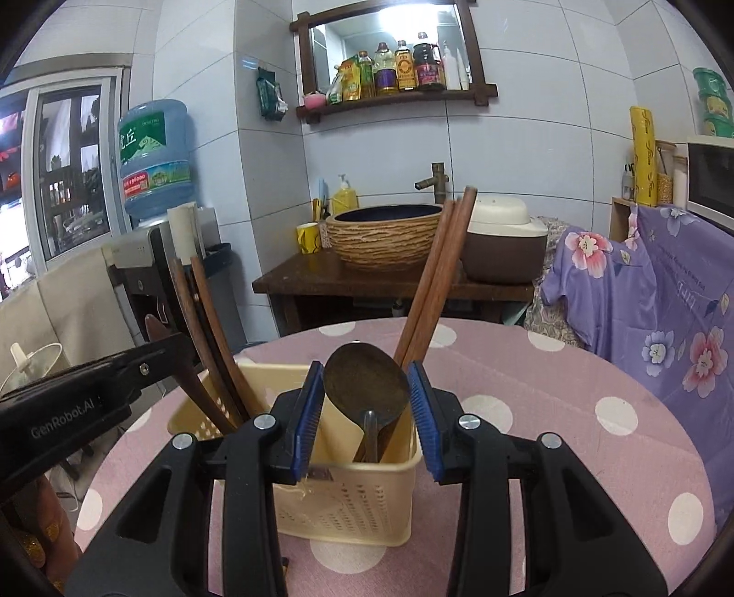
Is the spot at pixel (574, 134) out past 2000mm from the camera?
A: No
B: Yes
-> A: No
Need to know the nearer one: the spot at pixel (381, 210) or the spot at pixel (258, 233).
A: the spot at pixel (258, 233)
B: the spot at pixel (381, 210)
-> A: the spot at pixel (258, 233)
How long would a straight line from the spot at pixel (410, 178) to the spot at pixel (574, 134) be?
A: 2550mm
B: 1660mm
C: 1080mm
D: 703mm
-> D: 703mm
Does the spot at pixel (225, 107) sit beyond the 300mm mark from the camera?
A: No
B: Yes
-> B: Yes
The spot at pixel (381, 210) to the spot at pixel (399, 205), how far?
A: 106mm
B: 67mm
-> B: 67mm
